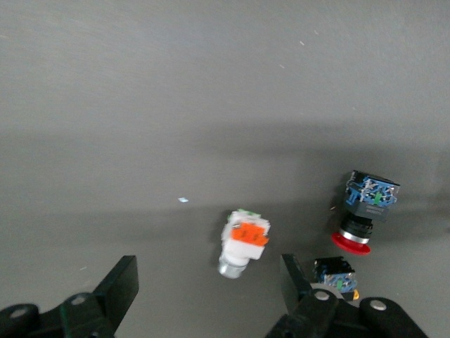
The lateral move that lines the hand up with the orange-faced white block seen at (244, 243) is 26 millimetres to the right.
